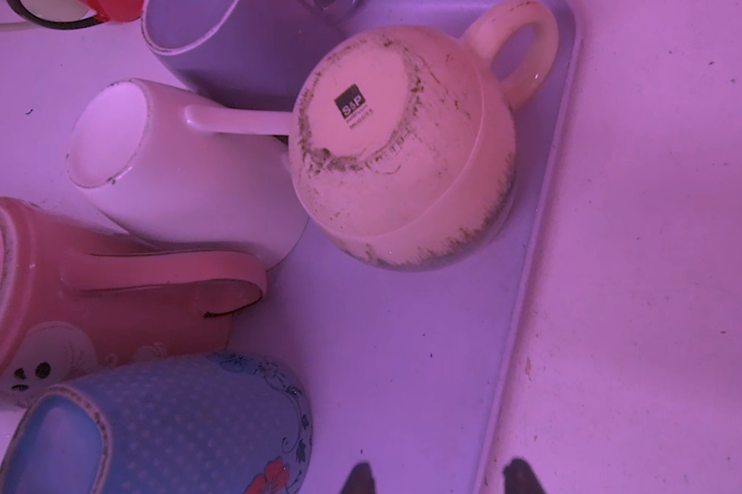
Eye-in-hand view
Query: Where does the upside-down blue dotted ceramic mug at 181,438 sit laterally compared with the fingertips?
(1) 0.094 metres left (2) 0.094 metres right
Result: 1
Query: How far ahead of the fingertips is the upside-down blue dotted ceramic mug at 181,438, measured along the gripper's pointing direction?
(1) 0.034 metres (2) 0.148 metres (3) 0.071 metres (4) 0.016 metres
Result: 3
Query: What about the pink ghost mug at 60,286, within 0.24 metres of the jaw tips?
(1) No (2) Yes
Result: 2
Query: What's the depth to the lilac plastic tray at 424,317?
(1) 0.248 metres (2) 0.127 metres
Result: 1
